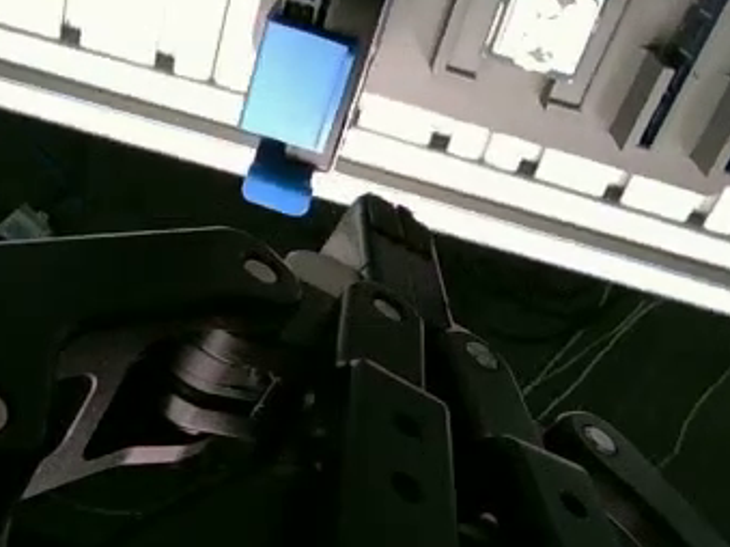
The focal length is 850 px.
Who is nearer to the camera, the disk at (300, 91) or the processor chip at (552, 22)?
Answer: The disk.
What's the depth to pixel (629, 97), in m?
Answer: 0.338 meters.
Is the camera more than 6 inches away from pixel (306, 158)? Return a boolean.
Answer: True
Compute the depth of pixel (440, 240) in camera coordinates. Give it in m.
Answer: 1.318 meters.
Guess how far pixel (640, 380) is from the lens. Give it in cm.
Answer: 147.9 centimeters.
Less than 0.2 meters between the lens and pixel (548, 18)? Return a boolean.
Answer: False
